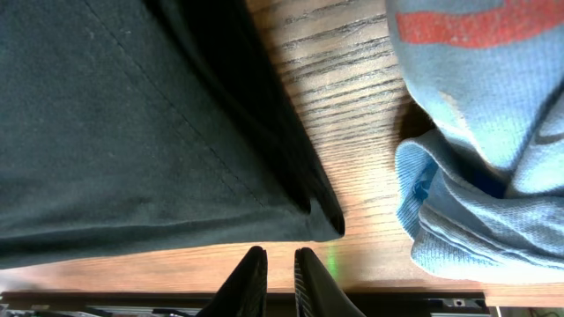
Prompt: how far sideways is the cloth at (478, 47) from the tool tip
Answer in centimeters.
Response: right 3.2 centimeters

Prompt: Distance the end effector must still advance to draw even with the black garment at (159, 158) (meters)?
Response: 0.051 meters

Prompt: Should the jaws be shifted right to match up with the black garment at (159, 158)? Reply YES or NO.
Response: NO

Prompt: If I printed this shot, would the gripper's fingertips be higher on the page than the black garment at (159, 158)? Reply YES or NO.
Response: NO

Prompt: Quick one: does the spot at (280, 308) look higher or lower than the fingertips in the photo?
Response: lower

